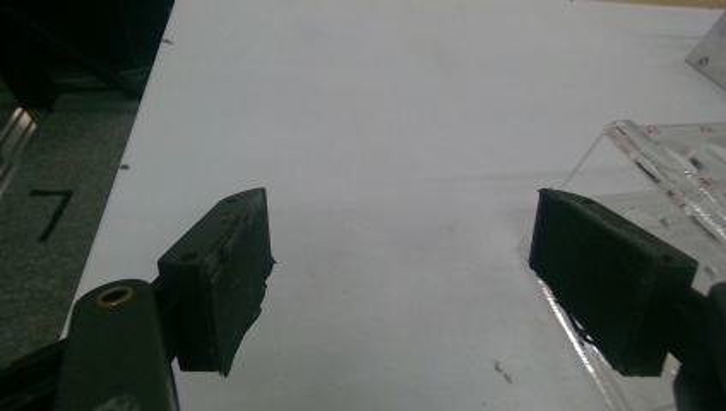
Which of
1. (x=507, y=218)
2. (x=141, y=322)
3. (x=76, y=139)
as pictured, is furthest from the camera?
(x=76, y=139)

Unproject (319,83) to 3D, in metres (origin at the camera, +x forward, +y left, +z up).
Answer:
(0.247, 0.029, 0.082)

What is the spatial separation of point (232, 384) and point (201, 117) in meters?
0.148

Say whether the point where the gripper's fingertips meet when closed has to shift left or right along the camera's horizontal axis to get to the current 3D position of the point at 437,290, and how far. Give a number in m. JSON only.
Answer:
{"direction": "right", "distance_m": 0.022}

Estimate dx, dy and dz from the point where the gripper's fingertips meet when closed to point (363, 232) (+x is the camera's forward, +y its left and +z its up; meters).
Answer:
(0.061, 0.009, -0.010)

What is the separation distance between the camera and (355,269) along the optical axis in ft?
0.521

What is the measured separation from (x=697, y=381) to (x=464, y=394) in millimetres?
83

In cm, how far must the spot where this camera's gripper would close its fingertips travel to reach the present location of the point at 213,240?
5.6

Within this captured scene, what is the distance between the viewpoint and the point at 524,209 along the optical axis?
0.636 feet

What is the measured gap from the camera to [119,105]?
121.6cm

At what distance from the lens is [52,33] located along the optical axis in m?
1.068

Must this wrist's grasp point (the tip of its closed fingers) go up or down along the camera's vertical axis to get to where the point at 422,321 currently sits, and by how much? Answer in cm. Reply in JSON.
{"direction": "down", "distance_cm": 4.4}

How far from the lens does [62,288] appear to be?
31.73 inches

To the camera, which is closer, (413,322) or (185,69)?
(413,322)

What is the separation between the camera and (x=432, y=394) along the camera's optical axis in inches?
5.12

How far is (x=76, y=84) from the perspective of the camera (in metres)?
1.220

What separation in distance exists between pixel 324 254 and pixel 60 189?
3.715ft

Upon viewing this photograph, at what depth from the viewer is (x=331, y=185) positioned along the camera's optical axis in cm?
18.9

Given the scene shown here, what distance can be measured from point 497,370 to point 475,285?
35mm

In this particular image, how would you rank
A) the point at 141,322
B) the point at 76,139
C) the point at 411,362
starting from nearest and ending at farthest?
1. the point at 141,322
2. the point at 411,362
3. the point at 76,139

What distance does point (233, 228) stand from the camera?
0.076 meters

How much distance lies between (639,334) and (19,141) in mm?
1459

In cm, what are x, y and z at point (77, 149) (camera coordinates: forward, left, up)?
(107.2, 82.8, 16.2)

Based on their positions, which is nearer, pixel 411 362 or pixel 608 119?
pixel 411 362

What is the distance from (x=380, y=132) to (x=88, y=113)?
1.326m

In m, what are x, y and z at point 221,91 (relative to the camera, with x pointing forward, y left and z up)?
(0.228, 0.086, 0.070)

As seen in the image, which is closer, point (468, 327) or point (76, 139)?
point (468, 327)
